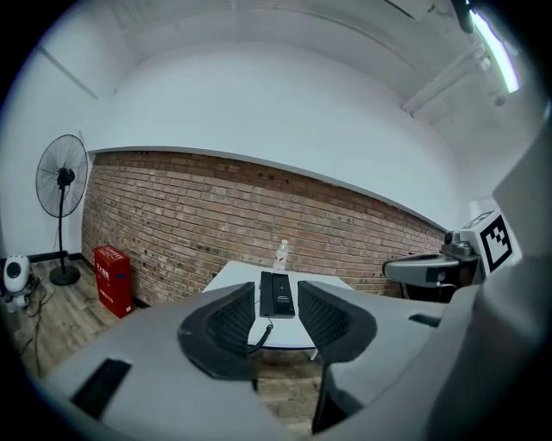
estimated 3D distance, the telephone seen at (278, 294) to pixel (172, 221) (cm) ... 91
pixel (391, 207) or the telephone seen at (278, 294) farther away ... pixel (391, 207)
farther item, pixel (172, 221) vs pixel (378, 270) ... pixel (378, 270)
